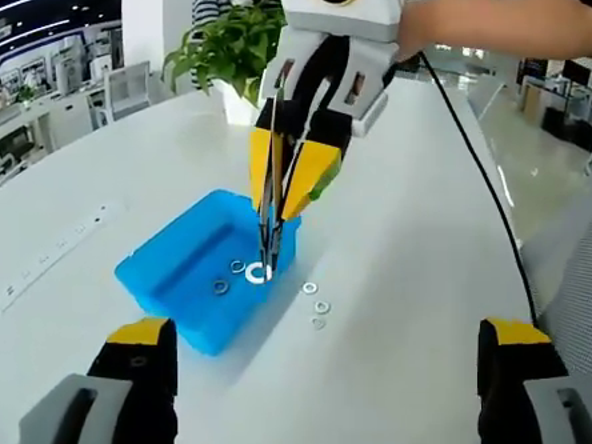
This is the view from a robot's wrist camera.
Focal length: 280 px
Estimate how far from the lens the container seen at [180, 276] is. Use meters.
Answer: About 0.288 meters.
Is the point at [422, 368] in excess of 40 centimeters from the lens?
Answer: Nope.
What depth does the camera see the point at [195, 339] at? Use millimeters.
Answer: About 191 millimeters.
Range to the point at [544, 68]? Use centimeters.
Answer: About 315.6 centimeters.
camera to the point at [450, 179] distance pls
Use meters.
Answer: About 0.453 meters.
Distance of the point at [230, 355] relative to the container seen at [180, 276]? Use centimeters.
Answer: About 11.1 centimeters.
